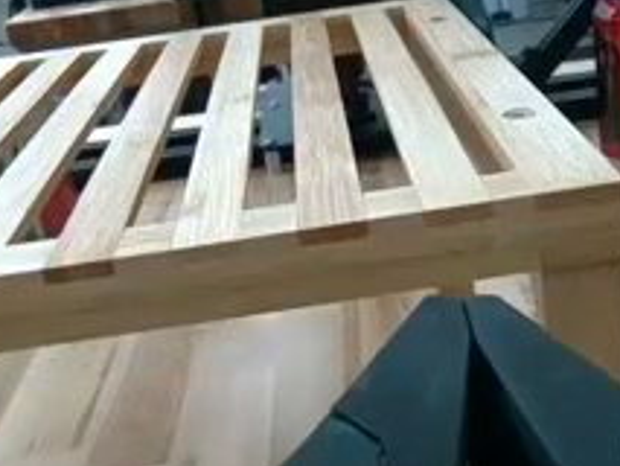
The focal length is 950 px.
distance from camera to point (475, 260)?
205 millimetres.

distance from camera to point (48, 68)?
407 millimetres.

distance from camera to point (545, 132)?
236 millimetres.

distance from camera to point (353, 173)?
230 millimetres.

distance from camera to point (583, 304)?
211 millimetres.

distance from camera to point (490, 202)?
200 millimetres.

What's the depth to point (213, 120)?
291 millimetres.

